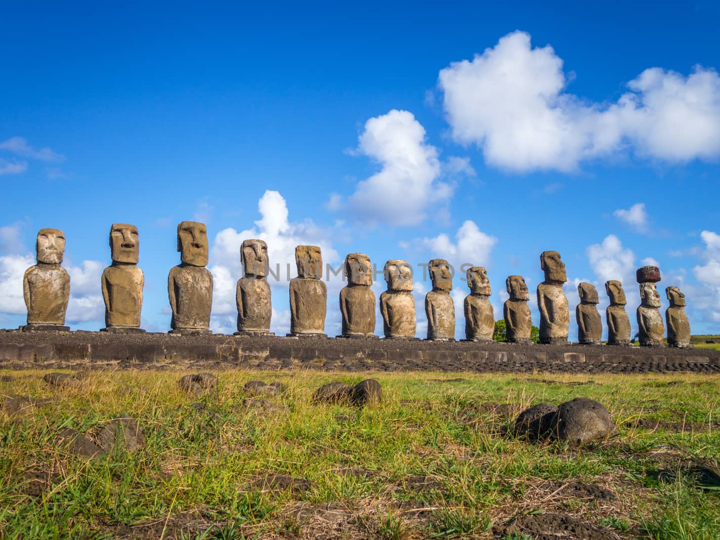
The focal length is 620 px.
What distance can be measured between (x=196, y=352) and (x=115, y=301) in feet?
12.4

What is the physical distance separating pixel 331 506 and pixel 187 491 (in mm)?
780

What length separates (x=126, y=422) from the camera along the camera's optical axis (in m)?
4.32

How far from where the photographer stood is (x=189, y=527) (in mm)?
3001

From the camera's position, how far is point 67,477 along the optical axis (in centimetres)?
338

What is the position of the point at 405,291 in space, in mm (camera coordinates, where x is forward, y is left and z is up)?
(19712, -1437, -675)

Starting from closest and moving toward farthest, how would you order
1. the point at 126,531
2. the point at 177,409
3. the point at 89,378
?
the point at 126,531
the point at 177,409
the point at 89,378

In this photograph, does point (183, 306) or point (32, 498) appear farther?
point (183, 306)

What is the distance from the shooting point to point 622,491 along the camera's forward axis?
3.48 meters

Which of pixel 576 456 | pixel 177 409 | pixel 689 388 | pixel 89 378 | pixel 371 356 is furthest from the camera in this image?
pixel 371 356

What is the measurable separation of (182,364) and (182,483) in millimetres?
8928

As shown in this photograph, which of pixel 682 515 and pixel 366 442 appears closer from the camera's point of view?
pixel 682 515

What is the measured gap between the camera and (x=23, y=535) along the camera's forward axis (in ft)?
9.23

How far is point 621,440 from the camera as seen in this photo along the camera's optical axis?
4.70 m

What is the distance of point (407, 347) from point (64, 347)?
8289mm

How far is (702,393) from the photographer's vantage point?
27.3 feet

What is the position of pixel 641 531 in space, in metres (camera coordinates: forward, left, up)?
(2.97, -1.34, -1.24)

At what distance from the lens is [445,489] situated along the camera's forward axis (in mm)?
3532

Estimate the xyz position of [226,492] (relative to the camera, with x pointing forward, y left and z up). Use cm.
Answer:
(336, 72, -120)

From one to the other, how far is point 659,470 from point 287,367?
867 centimetres

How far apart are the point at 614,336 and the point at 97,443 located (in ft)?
76.5

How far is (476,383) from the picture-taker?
31.6ft

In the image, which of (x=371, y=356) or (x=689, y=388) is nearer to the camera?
(x=689, y=388)
